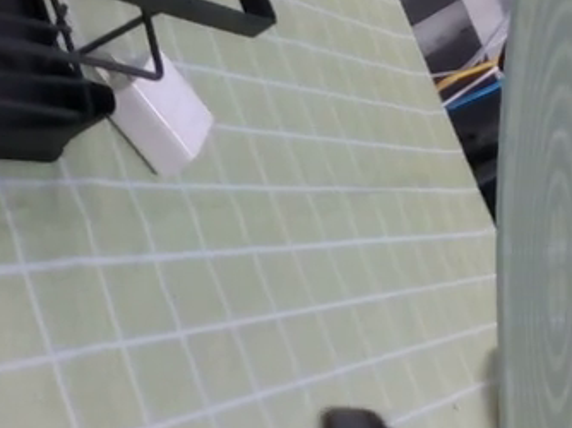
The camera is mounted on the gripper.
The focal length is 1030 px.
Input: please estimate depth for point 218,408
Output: 51.9 cm.
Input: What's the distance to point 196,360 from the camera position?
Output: 52.4 cm.
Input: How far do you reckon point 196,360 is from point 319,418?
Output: 10.3 cm.
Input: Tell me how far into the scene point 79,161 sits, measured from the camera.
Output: 52.3 cm.
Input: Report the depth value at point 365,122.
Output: 85.4 cm.
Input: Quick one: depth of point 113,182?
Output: 53.8 cm.
